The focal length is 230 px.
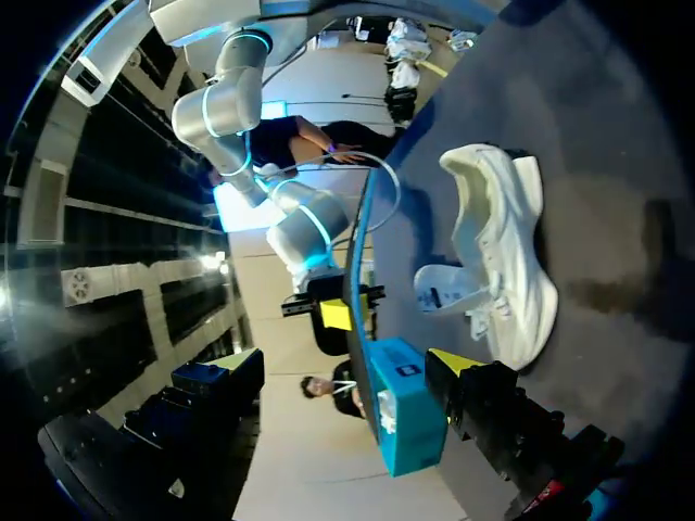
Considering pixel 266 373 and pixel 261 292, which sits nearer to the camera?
pixel 261 292

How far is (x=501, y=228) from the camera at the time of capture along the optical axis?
0.190 meters

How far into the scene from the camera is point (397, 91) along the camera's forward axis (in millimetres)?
1748

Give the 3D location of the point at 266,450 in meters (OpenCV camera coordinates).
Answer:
(-0.831, 1.954, 1.728)

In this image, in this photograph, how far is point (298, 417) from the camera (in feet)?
7.129

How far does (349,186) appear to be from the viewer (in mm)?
2155

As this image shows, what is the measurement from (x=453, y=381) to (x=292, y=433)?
2686mm

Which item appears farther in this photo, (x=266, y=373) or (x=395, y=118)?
(x=266, y=373)

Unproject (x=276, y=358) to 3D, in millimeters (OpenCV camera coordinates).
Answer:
(-857, 1153, 2599)

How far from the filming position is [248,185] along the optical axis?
2.072 ft

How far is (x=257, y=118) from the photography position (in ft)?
1.181

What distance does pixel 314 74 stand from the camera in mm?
1846

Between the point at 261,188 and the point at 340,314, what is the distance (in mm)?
625

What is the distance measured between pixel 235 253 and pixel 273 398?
1.785 metres

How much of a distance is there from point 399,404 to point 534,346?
1.003 ft

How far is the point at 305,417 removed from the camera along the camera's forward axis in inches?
85.65

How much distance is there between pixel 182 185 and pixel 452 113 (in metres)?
6.004

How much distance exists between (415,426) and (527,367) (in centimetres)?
30.2

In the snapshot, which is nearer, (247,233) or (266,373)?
(247,233)

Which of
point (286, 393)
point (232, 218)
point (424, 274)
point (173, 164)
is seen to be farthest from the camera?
point (173, 164)

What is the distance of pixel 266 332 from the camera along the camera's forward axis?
2507 mm

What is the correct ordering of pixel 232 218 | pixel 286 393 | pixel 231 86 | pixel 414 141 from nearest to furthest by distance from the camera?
pixel 231 86
pixel 414 141
pixel 232 218
pixel 286 393

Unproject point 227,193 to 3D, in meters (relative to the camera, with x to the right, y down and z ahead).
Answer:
(-0.943, -0.577, 1.601)
